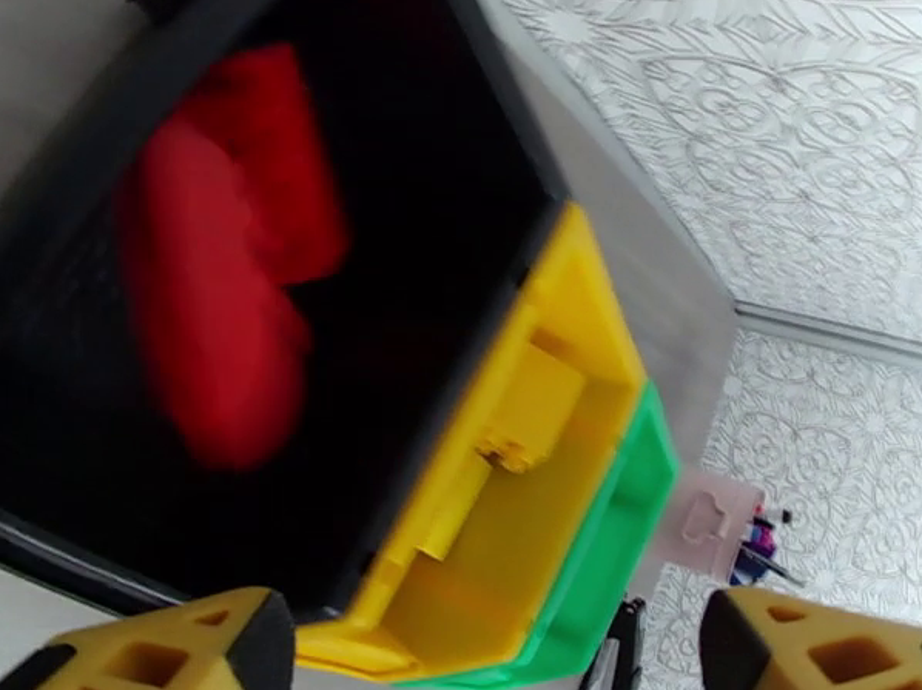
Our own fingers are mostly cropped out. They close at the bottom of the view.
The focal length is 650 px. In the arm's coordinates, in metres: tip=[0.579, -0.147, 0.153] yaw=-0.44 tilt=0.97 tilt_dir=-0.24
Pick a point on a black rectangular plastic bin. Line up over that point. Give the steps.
Black rectangular plastic bin: at (443, 221)
Spot straight below the gripper: (105, 408)
Gap right in the image ≈ 0.102 m
Gap up in the image ≈ 0.041 m
Image right, in the arm's axes = (cos(yaw), sin(yaw)) = (cos(-0.44), sin(-0.44)) = (0.905, -0.426)
Image up, in the arm's axes = (-sin(yaw), cos(yaw)) = (0.426, 0.905)
Move = gap right × image right + gap up × image up = 0.102 × (0.905, -0.426) + 0.041 × (0.426, 0.905) = (0.110, -0.006) m
New position = tip + move = (0.579, -0.147) + (0.110, -0.006) = (0.689, -0.153) m
Length of the move = √(0.110² + (-0.006)²) = 0.110 m
Already lined up (within 0.02 m)? 0.110 ≥ 0.02, so no
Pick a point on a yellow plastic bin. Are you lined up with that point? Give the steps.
Yellow plastic bin: at (594, 330)
Spot straight below the gripper: (105, 408)
Gap right in the image ≈ 0.157 m
Gap up in the image ≈ -0.005 m (measured in the arm's xy plane; from this camera angle, the point appears above the landing spot)
Image right, in the arm's axes = (cos(yaw), sin(yaw)) = (cos(-0.44), sin(-0.44)) = (0.905, -0.426)
Image up, in the arm's axes = (-sin(yaw), cos(yaw)) = (0.426, 0.905)
Move = gap right × image right + gap up × image up = 0.157 × (0.905, -0.426) + (-0.005) × (0.426, 0.905) = (0.140, -0.071) m
New position = tip + move = (0.579, -0.147) + (0.140, -0.071) = (0.719, -0.218) m
Length of the move = √(0.140² + (-0.071)²) = 0.157 m
Lined up (within 0.02 m)? 0.157 ≥ 0.02, so no
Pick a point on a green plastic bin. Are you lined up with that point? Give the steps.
Green plastic bin: at (611, 544)
Spot straight below the gripper: (105, 408)
Gap right in the image ≈ 0.239 m
Gap up in the image ≈ -0.164 m
Image right, in the arm's axes = (cos(yaw), sin(yaw)) = (cos(-0.44), sin(-0.44)) = (0.905, -0.426)
Image up, in the arm's axes = (-sin(yaw), cos(yaw)) = (0.426, 0.905)
Move = gap right × image right + gap up × image up = 0.239 × (0.905, -0.426) + (-0.164) × (0.426, 0.905) = (0.146, -0.250) m
New position = tip + move = (0.579, -0.147) + (0.146, -0.250) = (0.725, -0.397) m
Length of the move = √(0.146² + (-0.250)²) = 0.290 m
Lined up (within 0.02 m)? 0.290 ≥ 0.02, so no
